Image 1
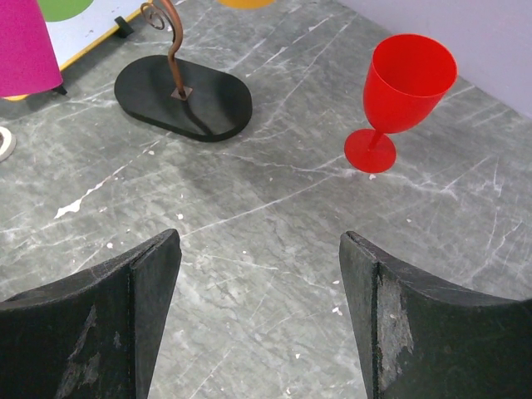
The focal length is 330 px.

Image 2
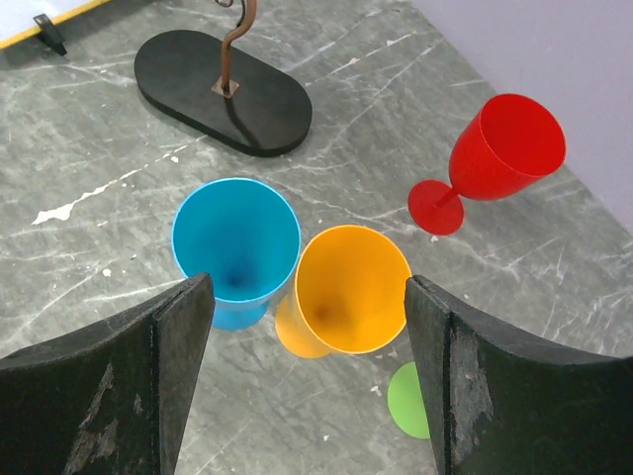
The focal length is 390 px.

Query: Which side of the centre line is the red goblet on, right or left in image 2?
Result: Right.
